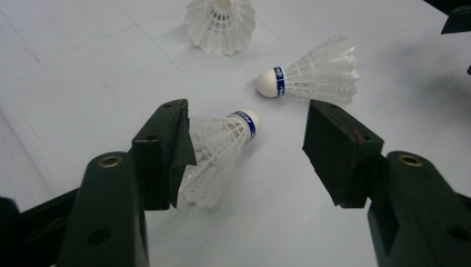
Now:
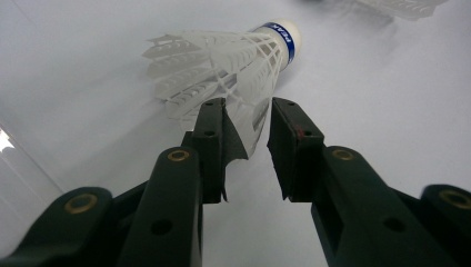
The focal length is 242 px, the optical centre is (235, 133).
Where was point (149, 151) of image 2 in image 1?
hidden
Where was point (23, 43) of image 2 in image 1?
[73, 132]
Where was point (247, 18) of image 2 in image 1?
[224, 111]
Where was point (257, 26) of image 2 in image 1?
[229, 114]
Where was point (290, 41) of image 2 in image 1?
[250, 122]
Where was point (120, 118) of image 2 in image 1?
hidden
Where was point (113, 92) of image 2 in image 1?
hidden
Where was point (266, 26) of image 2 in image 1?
[235, 113]
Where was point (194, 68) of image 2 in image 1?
hidden
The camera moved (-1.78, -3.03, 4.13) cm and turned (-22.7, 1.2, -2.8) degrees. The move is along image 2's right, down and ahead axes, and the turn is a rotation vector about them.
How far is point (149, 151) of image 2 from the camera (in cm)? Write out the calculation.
In image 1: hidden, so can't triangulate
Estimated depth ≈ 12.5 cm
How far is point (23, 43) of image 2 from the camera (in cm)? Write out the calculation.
In image 1: (73, 132)
Lens distortion: small
Without the rotation = (73, 132) rotated by (22.7, -1.2, 2.8) degrees = (53, 20)
Parallax in x = 53 - 23 = 30 px
Pixels from centre = 53 - 235 = -182 px
Depth = (focal length · move right - pixels from centre · move ahead) / parallax = (242 · (-1.78) - (-182) · 4.13) / 30 = (-430.76 - (-751.66)) / 30 = 320.9 / 30 = 10.7 cm
